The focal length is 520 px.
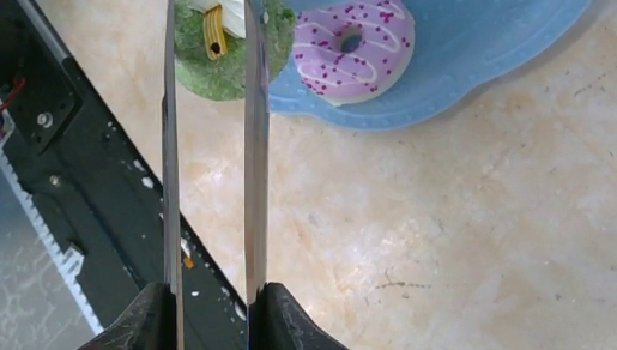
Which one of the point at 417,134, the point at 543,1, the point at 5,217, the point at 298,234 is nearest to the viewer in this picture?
the point at 543,1

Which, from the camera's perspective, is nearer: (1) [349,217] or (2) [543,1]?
(2) [543,1]

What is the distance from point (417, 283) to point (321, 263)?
2.38 inches

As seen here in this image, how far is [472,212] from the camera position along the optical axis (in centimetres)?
30.5

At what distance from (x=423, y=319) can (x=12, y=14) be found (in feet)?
1.437

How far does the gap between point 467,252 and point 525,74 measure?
10.0 cm

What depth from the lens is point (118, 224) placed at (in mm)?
401

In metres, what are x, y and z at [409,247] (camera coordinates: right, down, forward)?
(0.059, 0.044, 0.316)

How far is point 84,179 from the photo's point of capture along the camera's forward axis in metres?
0.417

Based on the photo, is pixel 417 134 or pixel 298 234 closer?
pixel 417 134

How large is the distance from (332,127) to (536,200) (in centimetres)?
12.3

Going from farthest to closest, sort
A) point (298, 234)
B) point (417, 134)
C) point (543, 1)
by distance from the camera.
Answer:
point (298, 234)
point (417, 134)
point (543, 1)

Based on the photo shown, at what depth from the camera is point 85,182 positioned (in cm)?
41.7

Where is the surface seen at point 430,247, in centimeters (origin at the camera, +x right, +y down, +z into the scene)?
(7.0, 4.3, 31.2)

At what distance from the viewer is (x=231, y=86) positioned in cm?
20.4

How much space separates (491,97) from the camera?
30.6 centimetres

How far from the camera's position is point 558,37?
0.274m

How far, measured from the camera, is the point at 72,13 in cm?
43.8

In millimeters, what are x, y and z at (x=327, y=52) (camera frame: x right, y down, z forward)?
(9, -68, 300)

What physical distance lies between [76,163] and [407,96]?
279 millimetres

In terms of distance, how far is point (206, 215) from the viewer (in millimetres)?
373

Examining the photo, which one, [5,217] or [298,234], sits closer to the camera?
[298,234]

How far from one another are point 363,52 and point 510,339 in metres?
0.176
